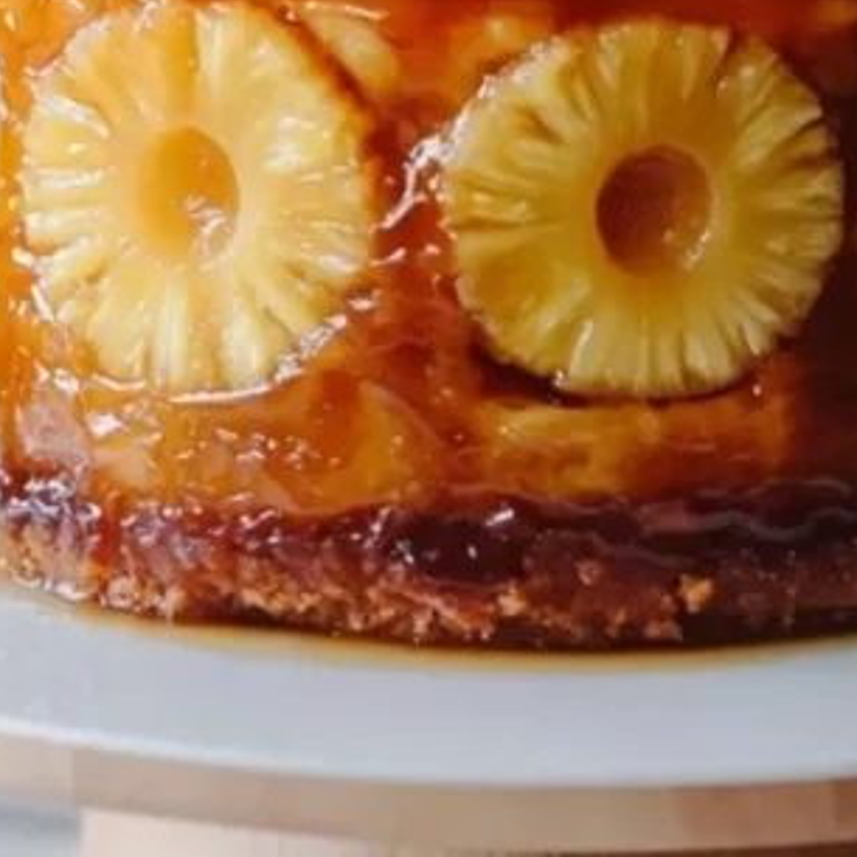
Prompt: Edge to edge, how wide is the pineapple ring on cake side @ x=642, y=209 in millimetres?
Response: 60 mm

Prompt: How far from the camera would you say the pineapple ring on cake side @ x=642, y=209 is in millimetres?
Response: 637 mm

